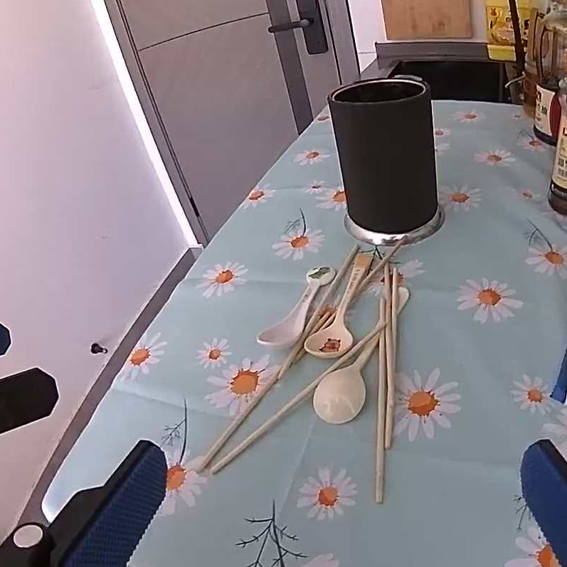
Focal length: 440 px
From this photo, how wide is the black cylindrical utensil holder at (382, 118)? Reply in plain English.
In reality, the black cylindrical utensil holder at (382, 118) is 10.0 centimeters wide.
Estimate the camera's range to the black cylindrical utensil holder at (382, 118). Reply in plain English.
The photo places the black cylindrical utensil holder at (382, 118) at a depth of 38.4 centimeters.
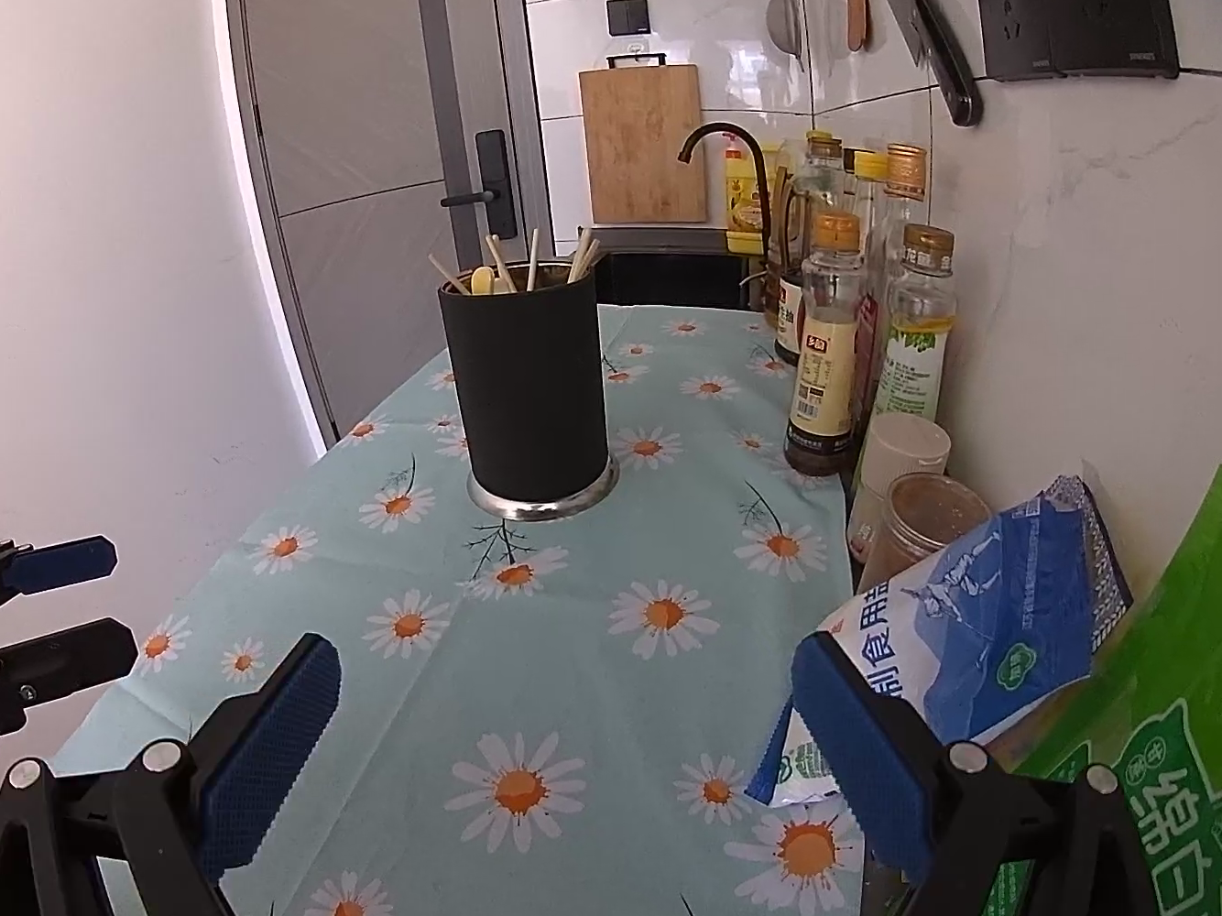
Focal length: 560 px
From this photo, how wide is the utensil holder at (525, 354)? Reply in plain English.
In reality, the utensil holder at (525, 354) is 10.2 centimeters wide.
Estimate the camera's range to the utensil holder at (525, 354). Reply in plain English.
The photo places the utensil holder at (525, 354) at a depth of 34.8 centimeters.
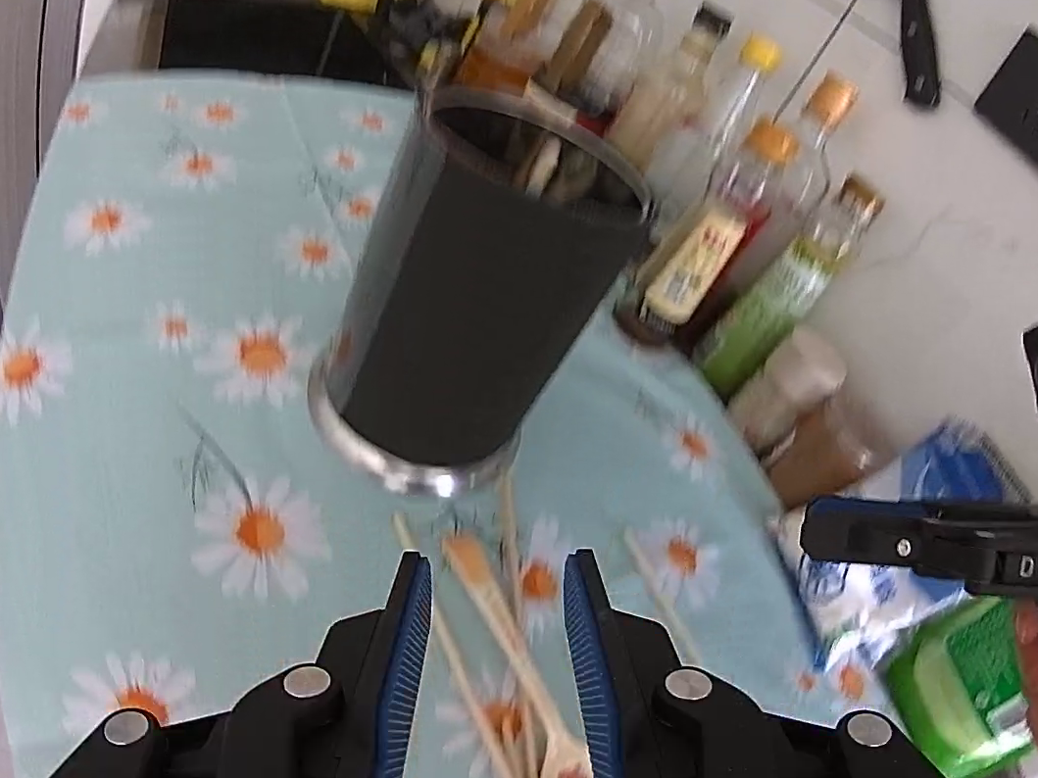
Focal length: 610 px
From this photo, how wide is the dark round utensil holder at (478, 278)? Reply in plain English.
In reality, the dark round utensil holder at (478, 278) is 9.6 centimeters wide.
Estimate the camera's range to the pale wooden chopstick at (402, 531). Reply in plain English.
The photo places the pale wooden chopstick at (402, 531) at a depth of 28.1 centimeters.
